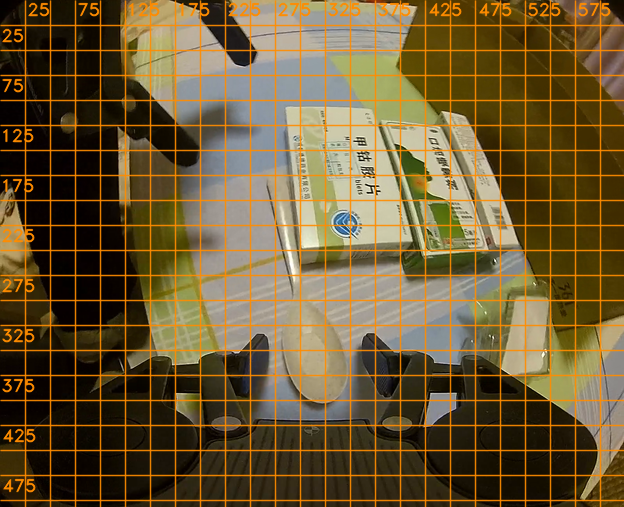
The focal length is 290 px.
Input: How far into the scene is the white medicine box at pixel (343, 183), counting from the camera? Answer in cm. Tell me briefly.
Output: Somewhere near 18.7 centimeters.
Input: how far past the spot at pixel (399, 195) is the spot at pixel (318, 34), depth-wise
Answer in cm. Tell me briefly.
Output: Looks like 11.0 centimeters.
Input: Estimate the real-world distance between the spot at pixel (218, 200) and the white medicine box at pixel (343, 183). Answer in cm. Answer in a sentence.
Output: My estimate is 9.3 centimeters.
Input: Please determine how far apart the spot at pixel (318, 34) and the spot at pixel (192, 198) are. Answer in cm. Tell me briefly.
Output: Roughly 29.0 centimeters in a straight line.
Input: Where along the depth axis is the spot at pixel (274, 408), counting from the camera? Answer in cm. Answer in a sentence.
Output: It's about 16.7 centimeters away.
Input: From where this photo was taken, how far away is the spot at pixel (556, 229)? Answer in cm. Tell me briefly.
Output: Estimated at 17.8 centimeters.
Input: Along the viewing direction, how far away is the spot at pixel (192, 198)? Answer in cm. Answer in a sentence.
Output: It's about 20.4 centimeters away.
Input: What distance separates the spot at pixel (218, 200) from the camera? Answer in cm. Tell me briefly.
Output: Somewhere near 20.5 centimeters.
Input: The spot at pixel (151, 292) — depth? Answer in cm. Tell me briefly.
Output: Approximately 18.1 centimeters.
